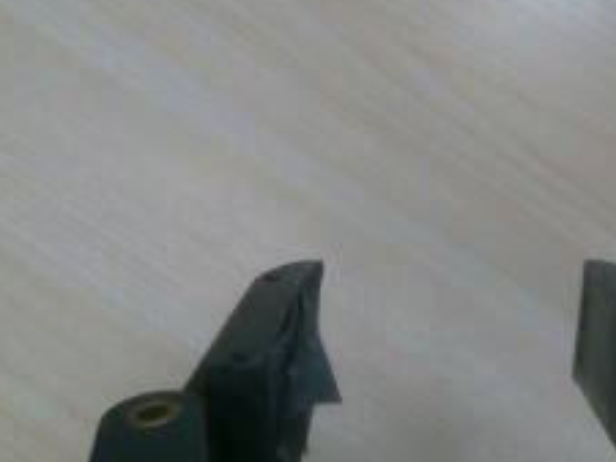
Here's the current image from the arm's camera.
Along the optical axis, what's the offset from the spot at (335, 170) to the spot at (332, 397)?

-2.7cm

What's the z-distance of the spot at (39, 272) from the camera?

15.9cm

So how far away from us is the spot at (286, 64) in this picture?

18.1cm

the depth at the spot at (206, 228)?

16.3cm

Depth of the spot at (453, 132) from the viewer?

17.3cm

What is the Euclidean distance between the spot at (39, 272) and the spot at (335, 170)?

7.9cm

